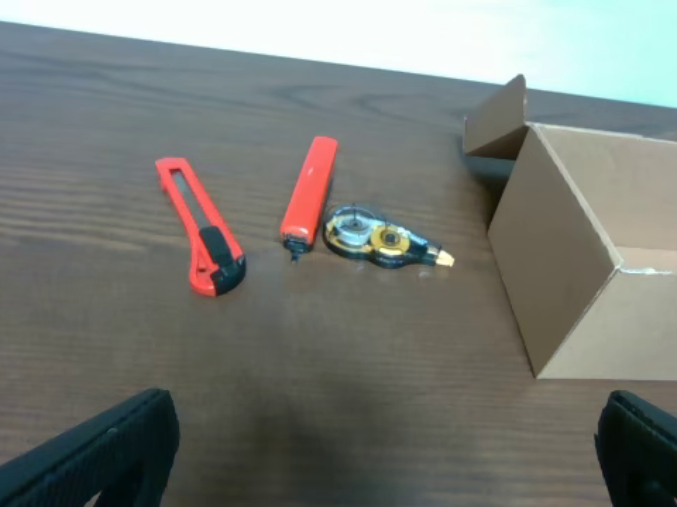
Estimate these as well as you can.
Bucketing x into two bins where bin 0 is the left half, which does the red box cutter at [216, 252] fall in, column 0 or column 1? Column 0.
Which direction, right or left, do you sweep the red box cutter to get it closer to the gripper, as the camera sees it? Right.
